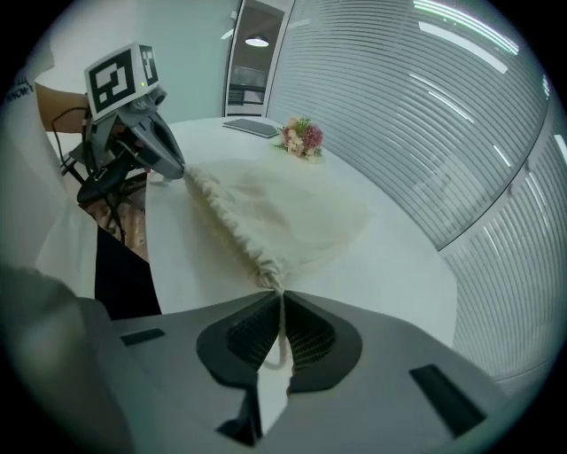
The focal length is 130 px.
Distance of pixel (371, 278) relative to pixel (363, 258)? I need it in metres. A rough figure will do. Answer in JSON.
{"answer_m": 0.04}
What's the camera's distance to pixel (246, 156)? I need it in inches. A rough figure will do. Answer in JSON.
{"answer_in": 12}
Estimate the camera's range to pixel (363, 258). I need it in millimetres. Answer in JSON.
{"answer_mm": 199}
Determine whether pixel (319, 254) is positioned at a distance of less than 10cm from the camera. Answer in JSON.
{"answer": false}
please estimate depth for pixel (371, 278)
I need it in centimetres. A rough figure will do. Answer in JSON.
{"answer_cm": 18}
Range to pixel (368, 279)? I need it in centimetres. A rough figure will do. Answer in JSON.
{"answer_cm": 18}
